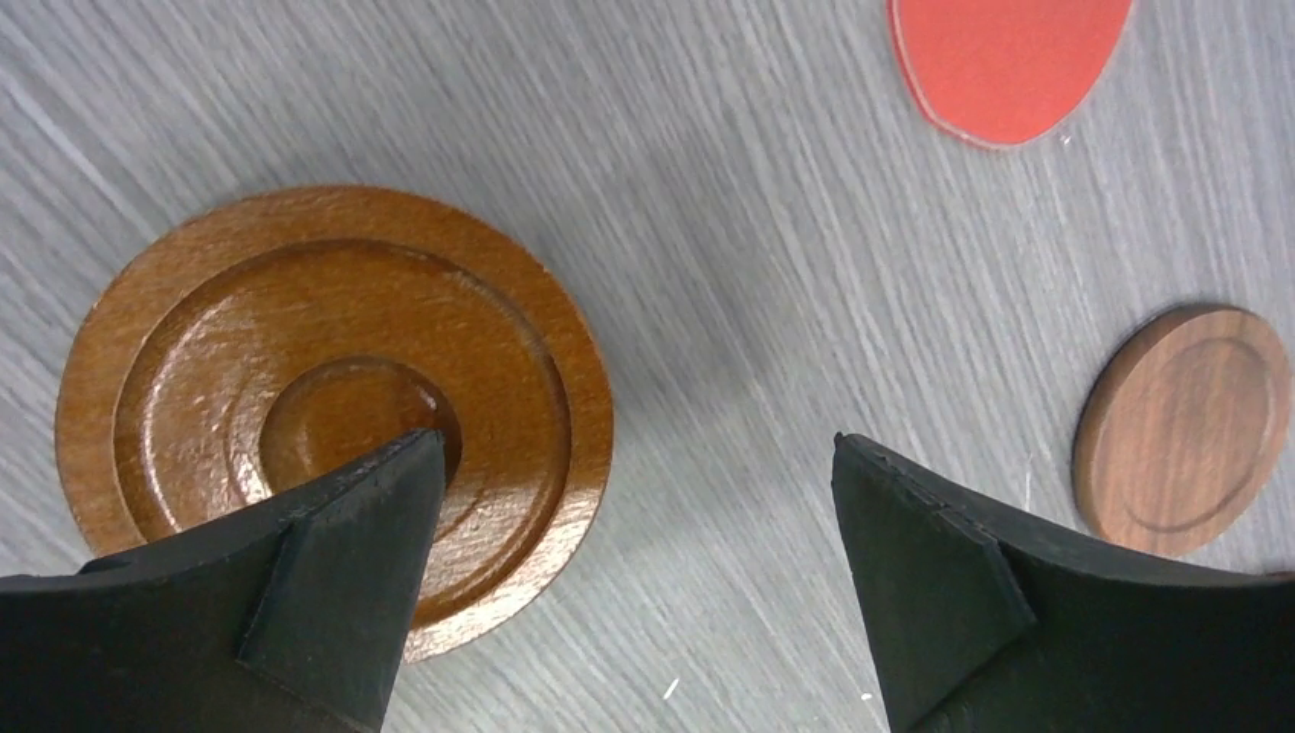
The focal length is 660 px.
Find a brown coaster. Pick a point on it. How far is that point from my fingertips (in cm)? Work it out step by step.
Where the fingertips would meet: at (636, 450), depth ~ 14.9 cm
Brown coaster: at (335, 319), depth ~ 13.5 cm
Ahead = object depth - fingertip depth = 13.5 - 14.9 = -1.4 cm
Right of the fingertips ~ -6.2 cm
Down from the fingertips ~ -2.8 cm
Straight-line distance = sqrt(ahead**2 + right**2 + down**2) = sqrt((-1.4)**2 + (-6.2)**2 + (-2.8)**2) = 6.9 cm
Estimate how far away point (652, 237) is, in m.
0.16
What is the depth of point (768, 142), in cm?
16.2
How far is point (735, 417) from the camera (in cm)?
17.6
